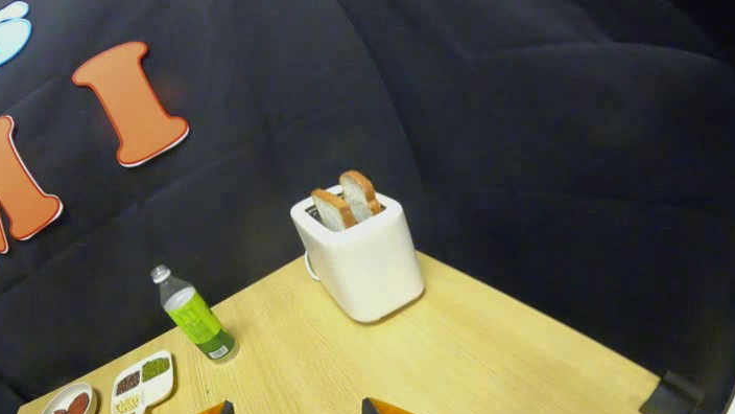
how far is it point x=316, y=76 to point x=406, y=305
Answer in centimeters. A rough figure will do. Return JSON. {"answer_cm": 60}
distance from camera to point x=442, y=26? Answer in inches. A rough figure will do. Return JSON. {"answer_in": 24}
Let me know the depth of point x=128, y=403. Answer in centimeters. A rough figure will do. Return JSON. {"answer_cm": 37}
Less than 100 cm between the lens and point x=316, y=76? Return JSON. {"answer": true}
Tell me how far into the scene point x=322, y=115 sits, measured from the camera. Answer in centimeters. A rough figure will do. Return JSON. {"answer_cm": 75}
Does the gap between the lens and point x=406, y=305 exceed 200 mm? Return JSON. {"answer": true}
